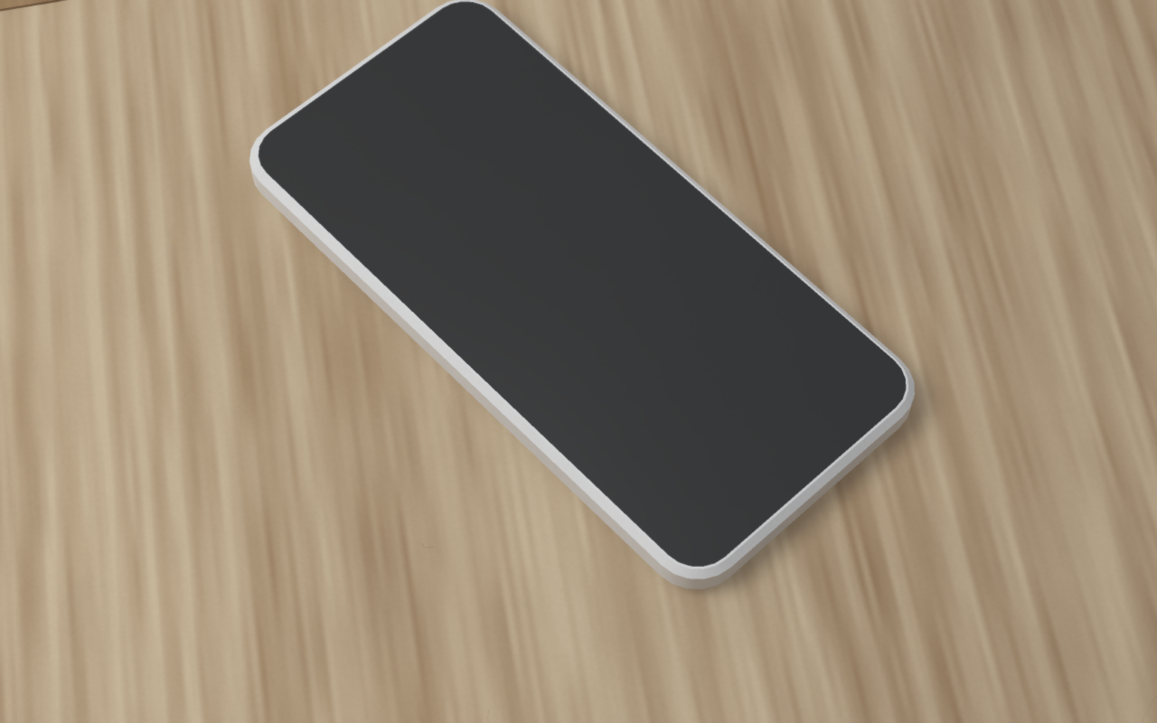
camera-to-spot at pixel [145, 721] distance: 471 mm.
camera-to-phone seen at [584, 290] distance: 513 mm.
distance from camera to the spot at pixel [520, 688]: 476 mm.
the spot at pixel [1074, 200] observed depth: 537 mm.
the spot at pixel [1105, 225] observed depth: 534 mm.
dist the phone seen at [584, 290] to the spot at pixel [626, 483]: 47 mm.
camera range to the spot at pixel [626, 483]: 490 mm.
